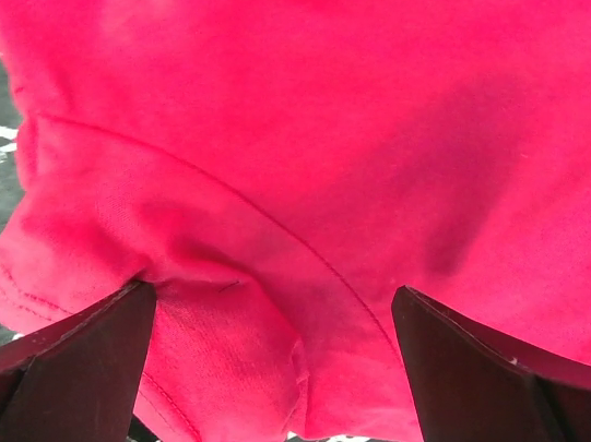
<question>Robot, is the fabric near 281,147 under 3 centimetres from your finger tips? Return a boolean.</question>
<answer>False</answer>
